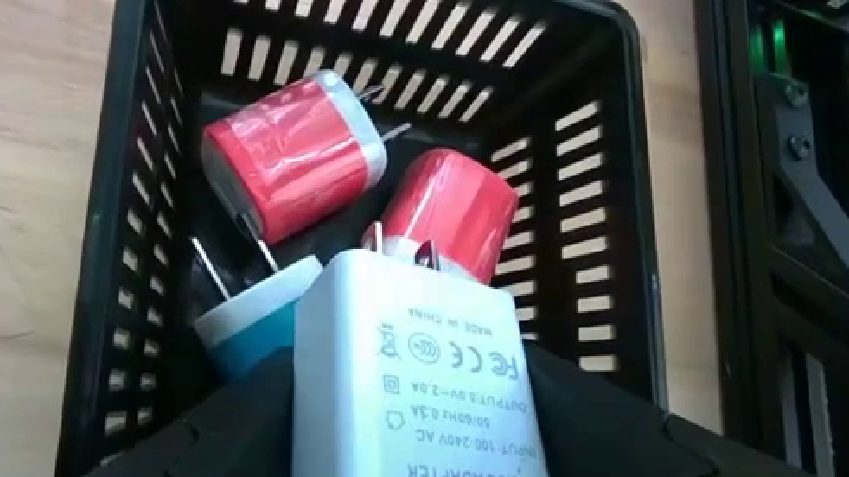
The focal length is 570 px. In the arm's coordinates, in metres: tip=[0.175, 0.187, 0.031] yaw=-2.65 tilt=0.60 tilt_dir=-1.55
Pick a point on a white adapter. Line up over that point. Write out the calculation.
White adapter: at (417, 424)
Spot straight below the gripper: (418, 376)
Error right in the image: about -0.010 m
Error up in the image: about -0.007 m
Image right, in the arm's axes = (cos(yaw), sin(yaw)) = (cos(-2.65), sin(-2.65)) = (-0.882, -0.472)
Image up, in the arm's axes = (-sin(yaw), cos(yaw)) = (0.472, -0.882)
Move = error right * image right + error up * image up = -0.010 * (-0.882, -0.472) + (-0.007) * (0.472, -0.882) = (0.006, 0.011) m
Goal = tip + move = (0.175, 0.187) + (0.006, 0.011) = (0.181, 0.198) m
Distance to move = sqrt(0.006^2 + 0.011^2) = 0.013 m
Already lined up (within 0.02 m)? 0.013 < 0.02, so yes
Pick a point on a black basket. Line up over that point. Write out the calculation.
Black basket: at (151, 197)
Spot straight below the gripper: (418, 376)
Error right in the image: about -0.051 m
Error up in the image: about 0.034 m
Image right, in the arm's axes = (cos(yaw), sin(yaw)) = (cos(-2.65), sin(-2.65)) = (-0.882, -0.472)
Image up, in the arm's axes = (-sin(yaw), cos(yaw)) = (0.472, -0.882)
Move = error right * image right + error up * image up = -0.051 * (-0.882, -0.472) + 0.034 * (0.472, -0.882) = (0.061, -0.006) m
Goal = tip + move = (0.175, 0.187) + (0.061, -0.006) = (0.236, 0.181) m
Distance to move = sqrt(0.061^2 + (-0.006)^2) = 0.061 m
Already lined up (within 0.02 m)? 0.061 >= 0.02, so no
